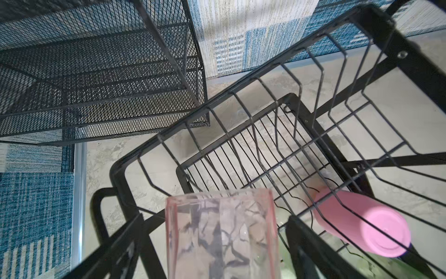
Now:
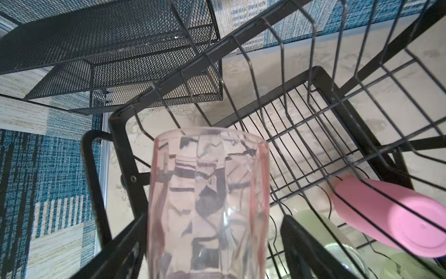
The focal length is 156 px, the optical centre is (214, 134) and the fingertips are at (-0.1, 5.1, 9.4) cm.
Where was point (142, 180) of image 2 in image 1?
[147, 229]
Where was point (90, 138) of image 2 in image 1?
[98, 200]
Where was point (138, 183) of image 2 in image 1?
[144, 233]
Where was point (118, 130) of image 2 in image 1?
[121, 182]
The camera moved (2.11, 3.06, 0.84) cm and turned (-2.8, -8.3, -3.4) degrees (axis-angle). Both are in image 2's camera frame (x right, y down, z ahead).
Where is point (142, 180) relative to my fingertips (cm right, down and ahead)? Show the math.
Same point in image 1: (147, 229)
Lens distortion: small, but non-square pixels can throw off triangulation
Depth ≈ 13.7 cm
Right of the camera ≈ -6.3 cm
Down from the camera ≈ 3.8 cm
From the fingertips = (right, down, depth) - fingertips = (-6.3, 3.8, 13.7) - (-0.1, 5.1, 9.4) = (-6.2, -1.3, 4.3) cm
If I closed now, would that point be between the fingertips? no
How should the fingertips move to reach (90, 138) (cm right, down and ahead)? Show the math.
Same point in image 1: (98, 200)
Lens distortion: small, but non-square pixels can throw off triangulation
Depth ≈ 10.5 cm
Right of the camera = (x - centre x) * depth / focal length = (90 - 214) * 10.5 / 156 = -8.3 cm
Down from the camera = (y - centre y) * depth / focal length = (138 - 134) * 10.5 / 156 = 0.3 cm
From the fingertips = (right, down, depth) - fingertips = (-8.3, 0.3, 10.5) - (-0.1, 5.1, 9.4) = (-8.2, -4.8, 1.1) cm
If I closed now, would that point be between the fingertips? no
